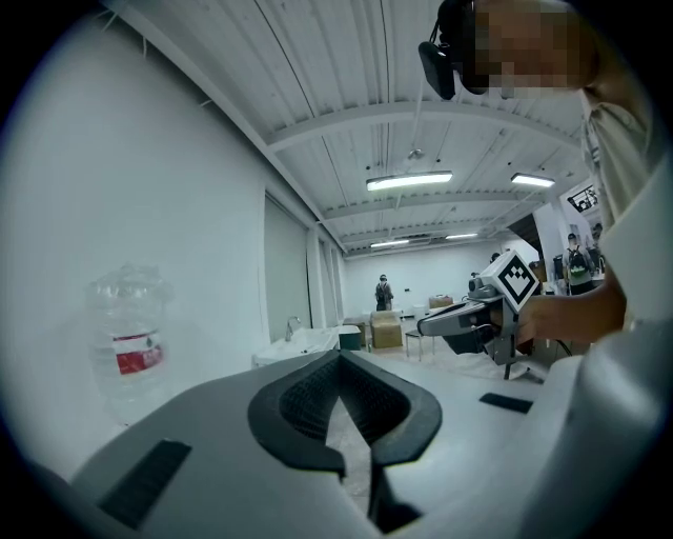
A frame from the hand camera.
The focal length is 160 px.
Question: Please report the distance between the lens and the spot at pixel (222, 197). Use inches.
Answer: approximately 40.3 in

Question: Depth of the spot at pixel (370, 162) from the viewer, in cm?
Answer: approximately 203.4 cm

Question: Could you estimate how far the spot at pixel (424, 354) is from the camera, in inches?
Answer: approximately 96.4 in

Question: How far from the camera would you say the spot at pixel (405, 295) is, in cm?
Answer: approximately 480.4 cm

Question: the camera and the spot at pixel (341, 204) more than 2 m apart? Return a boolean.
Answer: true

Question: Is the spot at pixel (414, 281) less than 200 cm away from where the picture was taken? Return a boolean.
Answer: false

